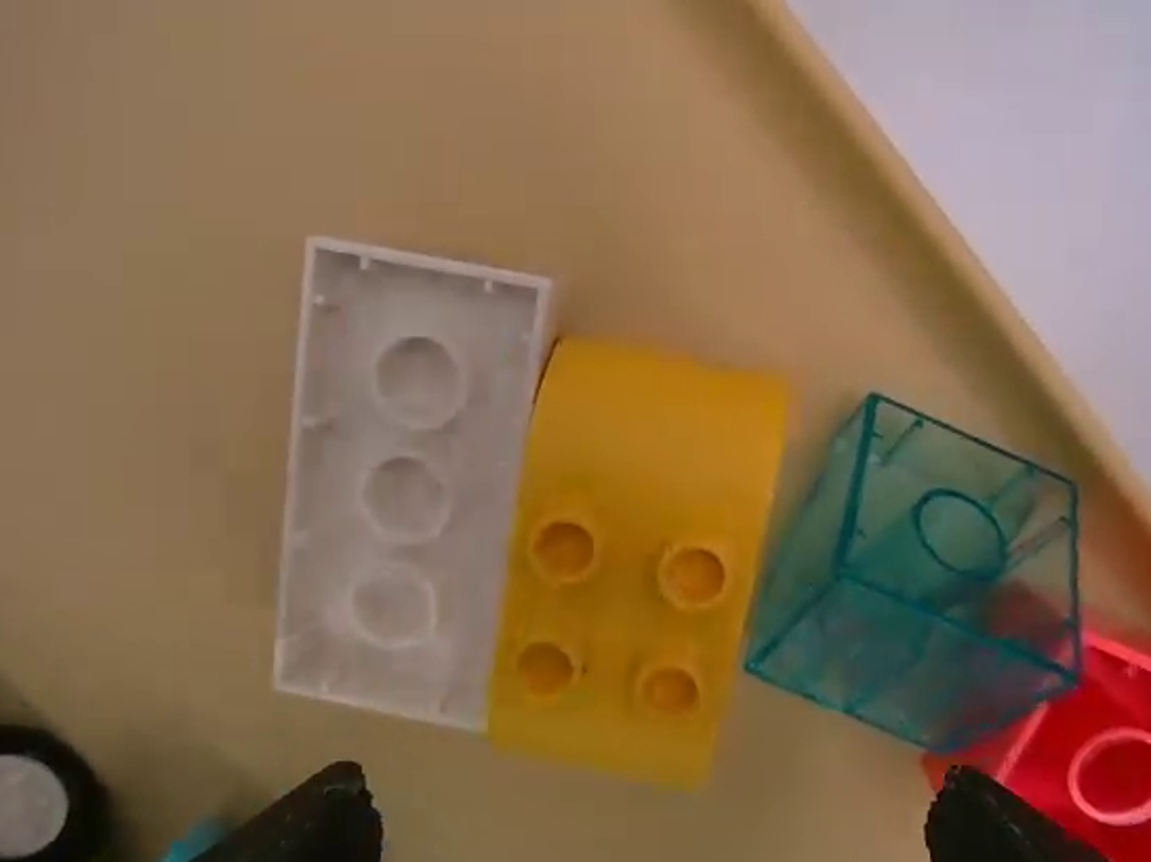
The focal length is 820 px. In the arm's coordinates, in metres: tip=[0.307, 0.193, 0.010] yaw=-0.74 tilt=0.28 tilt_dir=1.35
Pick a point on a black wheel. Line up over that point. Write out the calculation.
Black wheel: pixel (15, 816)
Going straight down, the gripper lands at: (664, 750)
Error right in the picture ≈ -0.101 m
Error up in the picture ≈ -0.019 m
Picture right, in the arm's axes = (cos(yaw), sin(yaw)) = (cos(-0.74), sin(-0.74)) = (0.738, -0.674)
Picture up, in the arm's axes = (-sin(yaw), cos(yaw)) = (0.674, 0.738)
Move = error right × picture right + error up × picture up = -0.101 × (0.738, -0.674) + (-0.019) × (0.674, 0.738) = (-0.087, 0.054) m
Goal = tip + move = (0.307, 0.193) + (-0.087, 0.054) = (0.220, 0.247) m
Distance to move = √((-0.087)² + 0.054²) = 0.102 m
Lined up before moving (within 0.02 m)? 0.102 ≥ 0.02, so no
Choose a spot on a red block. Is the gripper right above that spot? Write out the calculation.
Red block: pixel (1137, 768)
Going straight down, the gripper lands at: (664, 750)
Error right in the picture ≈ 0.061 m
Error up in the picture ≈ -0.002 m
Picture right, in the arm's axes = (cos(yaw), sin(yaw)) = (cos(-0.74), sin(-0.74)) = (0.738, -0.674)
Picture up, in the arm's axes = (-sin(yaw), cos(yaw)) = (0.674, 0.738)
Move = error right × picture right + error up × picture up = 0.061 × (0.738, -0.674) + (-0.002) × (0.674, 0.738) = (0.044, -0.043) m
Goal = tip + move = (0.307, 0.193) + (0.044, -0.043) = (0.351, 0.150) m
Distance to move = √(0.044² + (-0.043)²) = 0.062 m
Lined up (within 0.02 m)? 0.062 ≥ 0.02, so no
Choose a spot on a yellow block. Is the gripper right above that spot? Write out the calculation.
Yellow block: pixel (634, 566)
Going straight down, the gripper lands at: (664, 750)
Error right in the picture ≈ -0.003 m
Error up in the picture ≈ 0.026 m
Picture right, in the arm's axes = (cos(yaw), sin(yaw)) = (cos(-0.74), sin(-0.74)) = (0.738, -0.674)
Picture up, in the arm's axes = (-sin(yaw), cos(yaw)) = (0.674, 0.738)
Move = error right × picture right + error up × picture up = -0.003 × (0.738, -0.674) + 0.026 × (0.674, 0.738) = (0.015, 0.021) m
Goal = tip + move = (0.307, 0.193) + (0.015, 0.021) = (0.322, 0.214) m
Distance to move = √(0.015² + 0.021²) = 0.026 m
Lined up (within 0.02 m)? 0.026 ≥ 0.02, so no
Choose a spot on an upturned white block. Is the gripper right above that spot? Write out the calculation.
Upturned white block: pixel (409, 484)
Going straight down, the gripper lands at: (664, 750)
Error right in the picture ≈ -0.035 m
Error up in the picture ≈ 0.034 m
Picture right, in the arm's axes = (cos(yaw), sin(yaw)) = (cos(-0.74), sin(-0.74)) = (0.738, -0.674)
Picture up, in the arm's axes = (-sin(yaw), cos(yaw)) = (0.674, 0.738)
Move = error right × picture right + error up × picture up = -0.035 × (0.738, -0.674) + 0.034 × (0.674, 0.738) = (-0.003, 0.049) m
Goal = tip + move = (0.307, 0.193) + (-0.003, 0.049) = (0.304, 0.242) m
Distance to move = √((-0.003)² + 0.049²) = 0.049 m
Lined up (within 0.02 m)? 0.049 ≥ 0.02, so no
